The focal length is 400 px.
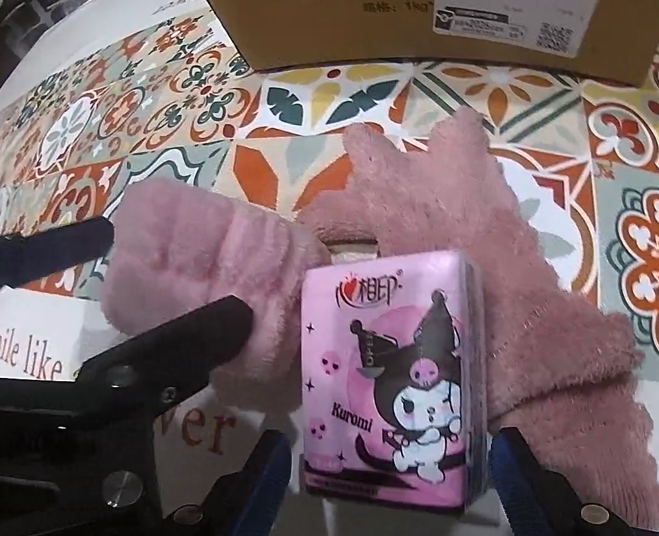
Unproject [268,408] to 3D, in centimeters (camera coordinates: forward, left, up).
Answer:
(14.7, 2.4, -5.3)

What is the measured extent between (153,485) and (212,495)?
21 mm

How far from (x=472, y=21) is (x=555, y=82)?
0.178ft

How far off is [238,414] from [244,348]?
0.05 metres

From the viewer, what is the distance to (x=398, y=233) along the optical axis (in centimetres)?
13.6

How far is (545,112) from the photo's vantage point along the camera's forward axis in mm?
164

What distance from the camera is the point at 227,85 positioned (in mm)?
237

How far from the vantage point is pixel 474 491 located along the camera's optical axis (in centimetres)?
8.9

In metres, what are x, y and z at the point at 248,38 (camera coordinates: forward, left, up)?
(0.201, 0.050, 0.133)

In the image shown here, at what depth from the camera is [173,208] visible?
0.11 meters

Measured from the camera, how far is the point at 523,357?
107 mm

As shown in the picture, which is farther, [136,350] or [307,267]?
[307,267]

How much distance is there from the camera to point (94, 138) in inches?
10.76

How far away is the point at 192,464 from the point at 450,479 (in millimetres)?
113

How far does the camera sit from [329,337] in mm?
111

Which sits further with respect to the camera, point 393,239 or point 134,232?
point 393,239

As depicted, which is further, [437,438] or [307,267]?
[307,267]

